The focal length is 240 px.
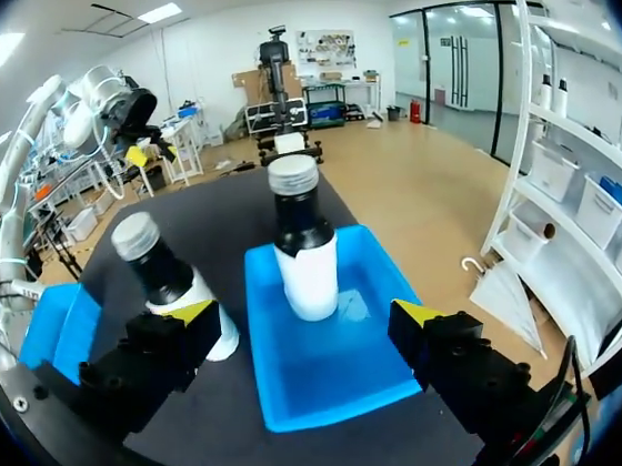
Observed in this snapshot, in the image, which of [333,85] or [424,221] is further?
[333,85]

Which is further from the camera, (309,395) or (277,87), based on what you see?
(277,87)

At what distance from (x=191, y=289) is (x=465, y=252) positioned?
63.18 inches

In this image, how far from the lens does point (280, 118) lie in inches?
89.08

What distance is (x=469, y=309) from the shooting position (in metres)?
1.015

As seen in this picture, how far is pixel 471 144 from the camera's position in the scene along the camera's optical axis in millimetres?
2734

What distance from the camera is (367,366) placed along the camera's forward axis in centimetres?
23.3

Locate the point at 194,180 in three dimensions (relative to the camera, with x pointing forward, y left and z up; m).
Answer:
(2.545, 1.403, 0.623)

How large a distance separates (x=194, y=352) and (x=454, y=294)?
1.372 metres

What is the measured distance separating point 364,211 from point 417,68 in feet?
11.326

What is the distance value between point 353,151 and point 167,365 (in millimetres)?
2881

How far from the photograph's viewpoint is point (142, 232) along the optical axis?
0.144 meters

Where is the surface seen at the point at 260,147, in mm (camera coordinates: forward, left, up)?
(2760, 636, 1073)

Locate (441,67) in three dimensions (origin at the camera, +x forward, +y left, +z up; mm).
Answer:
(2634, -2101, 2649)

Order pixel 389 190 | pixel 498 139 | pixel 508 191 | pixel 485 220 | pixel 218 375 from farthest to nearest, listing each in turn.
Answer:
pixel 498 139 → pixel 389 190 → pixel 485 220 → pixel 508 191 → pixel 218 375

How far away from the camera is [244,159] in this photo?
9.266ft

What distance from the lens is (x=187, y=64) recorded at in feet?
9.239

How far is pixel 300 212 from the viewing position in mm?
198

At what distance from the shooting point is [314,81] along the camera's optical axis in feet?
11.661

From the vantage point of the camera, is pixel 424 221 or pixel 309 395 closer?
pixel 309 395

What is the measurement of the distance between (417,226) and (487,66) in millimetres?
2702

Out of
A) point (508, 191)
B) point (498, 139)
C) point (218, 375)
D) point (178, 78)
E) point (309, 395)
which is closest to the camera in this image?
point (309, 395)

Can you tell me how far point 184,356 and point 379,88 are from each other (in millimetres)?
4915
